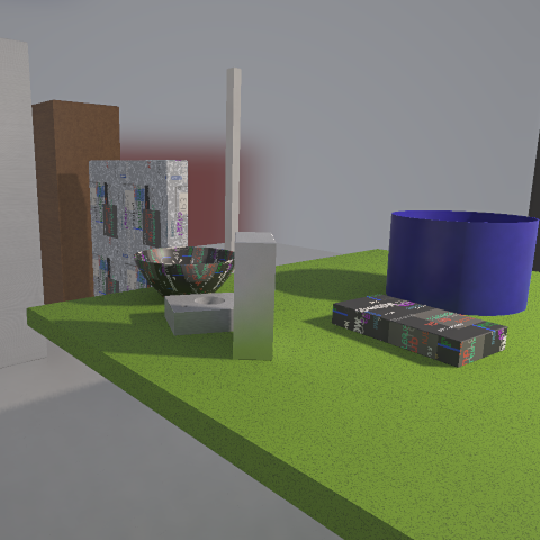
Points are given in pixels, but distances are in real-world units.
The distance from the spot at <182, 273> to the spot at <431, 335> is 34.3 cm.
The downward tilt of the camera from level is 11°.
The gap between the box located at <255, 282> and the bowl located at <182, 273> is 10.7 cm.
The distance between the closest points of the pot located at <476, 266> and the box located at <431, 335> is 7.6 cm.
